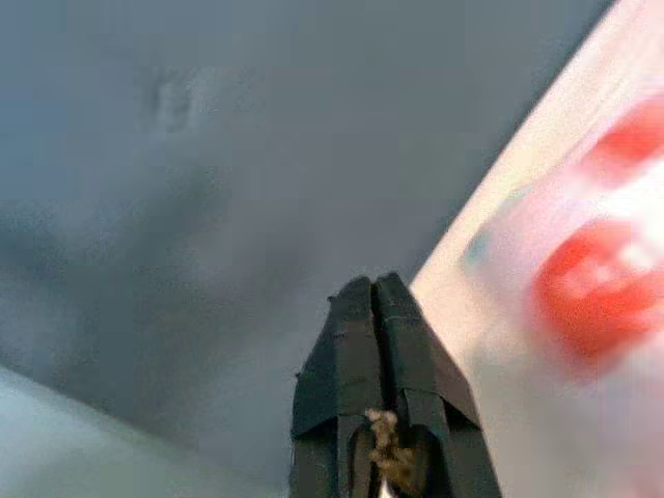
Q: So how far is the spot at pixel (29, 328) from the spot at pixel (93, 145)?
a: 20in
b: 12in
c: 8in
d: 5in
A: d: 5in
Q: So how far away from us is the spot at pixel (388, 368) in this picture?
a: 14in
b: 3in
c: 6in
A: b: 3in
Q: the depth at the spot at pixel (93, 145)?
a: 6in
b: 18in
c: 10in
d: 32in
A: c: 10in
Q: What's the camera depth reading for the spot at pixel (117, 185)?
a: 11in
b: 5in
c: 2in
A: a: 11in
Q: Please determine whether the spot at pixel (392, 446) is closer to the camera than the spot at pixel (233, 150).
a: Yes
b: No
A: a: Yes
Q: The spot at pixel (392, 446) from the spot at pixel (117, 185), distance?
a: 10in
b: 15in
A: a: 10in
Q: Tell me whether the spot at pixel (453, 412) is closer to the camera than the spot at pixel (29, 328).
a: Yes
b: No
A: a: Yes
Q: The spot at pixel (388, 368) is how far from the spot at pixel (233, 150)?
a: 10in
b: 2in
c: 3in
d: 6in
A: a: 10in
